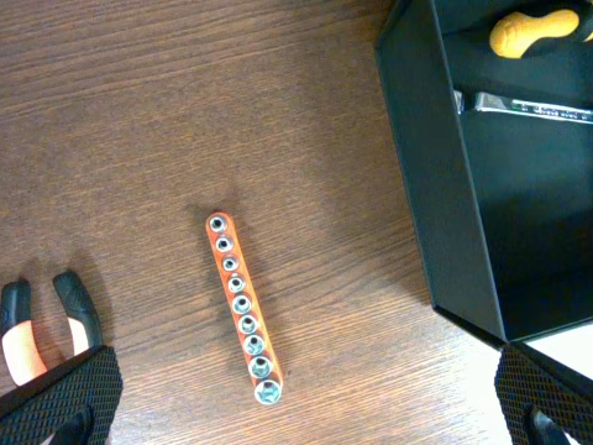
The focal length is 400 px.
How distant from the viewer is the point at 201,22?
256 mm

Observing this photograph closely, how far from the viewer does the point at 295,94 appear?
260 mm

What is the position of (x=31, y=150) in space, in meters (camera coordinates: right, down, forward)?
(-0.165, -0.045, 0.254)

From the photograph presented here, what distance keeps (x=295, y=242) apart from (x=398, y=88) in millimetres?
115

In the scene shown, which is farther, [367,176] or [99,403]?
[367,176]

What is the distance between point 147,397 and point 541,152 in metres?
0.31

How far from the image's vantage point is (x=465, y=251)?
20.2 centimetres

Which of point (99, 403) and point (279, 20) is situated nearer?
point (99, 403)

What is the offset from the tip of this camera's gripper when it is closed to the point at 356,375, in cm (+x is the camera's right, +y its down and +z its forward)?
(3.8, 6.8, 17.2)

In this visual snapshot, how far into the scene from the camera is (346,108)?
10.30 inches

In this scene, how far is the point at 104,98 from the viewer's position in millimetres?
255

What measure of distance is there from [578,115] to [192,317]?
0.954ft

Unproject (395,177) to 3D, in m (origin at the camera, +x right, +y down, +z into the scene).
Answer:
(0.066, -0.030, 0.264)

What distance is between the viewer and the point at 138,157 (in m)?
0.26

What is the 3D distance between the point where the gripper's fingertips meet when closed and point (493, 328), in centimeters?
13.6

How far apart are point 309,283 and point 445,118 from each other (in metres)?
0.13

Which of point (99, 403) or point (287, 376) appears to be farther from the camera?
point (287, 376)

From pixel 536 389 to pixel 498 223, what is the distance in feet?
0.69

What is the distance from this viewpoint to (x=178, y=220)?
259 mm

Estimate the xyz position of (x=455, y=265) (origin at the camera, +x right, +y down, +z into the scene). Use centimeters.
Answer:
(8.8, 2.4, 21.8)

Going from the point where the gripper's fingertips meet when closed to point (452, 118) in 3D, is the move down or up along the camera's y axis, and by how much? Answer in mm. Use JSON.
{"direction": "up", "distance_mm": 83}

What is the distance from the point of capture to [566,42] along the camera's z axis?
24.4cm

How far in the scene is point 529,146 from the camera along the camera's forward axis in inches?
10.49

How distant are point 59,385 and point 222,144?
0.20 meters

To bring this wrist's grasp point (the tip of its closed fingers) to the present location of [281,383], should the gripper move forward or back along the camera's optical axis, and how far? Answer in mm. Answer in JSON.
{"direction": "forward", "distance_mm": 150}
